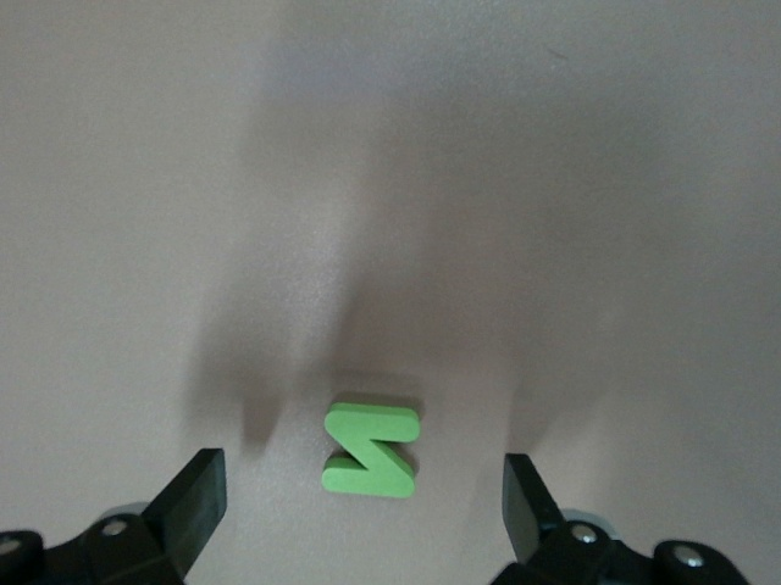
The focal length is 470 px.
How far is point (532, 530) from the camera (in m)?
0.117
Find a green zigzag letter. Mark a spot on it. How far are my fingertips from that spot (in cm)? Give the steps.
Where the fingertips would meet: pixel (364, 476), depth ≈ 16.4 cm
Green zigzag letter: pixel (372, 450), depth ≈ 15.9 cm
Ahead = object depth - fingertip depth = 15.9 - 16.4 = -0.5 cm
Right of the fingertips ≈ 0.3 cm
Down from the fingertips ≈ -1.1 cm
Straight-line distance = √(ahead² + right² + down²) = √((-0.5)² + 0.3² + (-1.1)²) = 1.2 cm
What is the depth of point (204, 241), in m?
0.156
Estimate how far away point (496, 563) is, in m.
0.170
